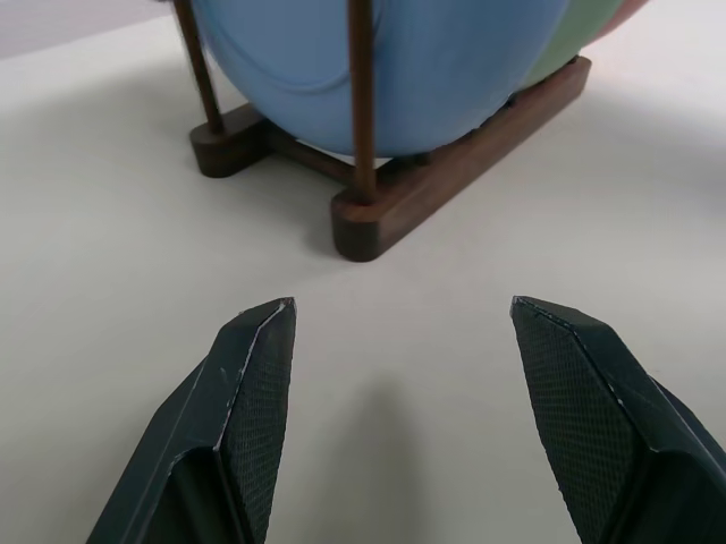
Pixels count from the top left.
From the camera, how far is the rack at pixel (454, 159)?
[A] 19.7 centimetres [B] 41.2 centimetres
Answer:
[A]
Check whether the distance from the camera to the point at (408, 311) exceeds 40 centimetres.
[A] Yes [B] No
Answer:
[B]
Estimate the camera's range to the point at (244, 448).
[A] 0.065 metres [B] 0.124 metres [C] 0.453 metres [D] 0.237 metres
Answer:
[A]
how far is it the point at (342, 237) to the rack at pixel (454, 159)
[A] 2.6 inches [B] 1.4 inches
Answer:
[A]
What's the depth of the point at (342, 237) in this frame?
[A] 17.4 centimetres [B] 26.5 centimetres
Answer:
[A]
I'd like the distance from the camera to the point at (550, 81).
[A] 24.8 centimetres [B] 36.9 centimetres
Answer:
[A]
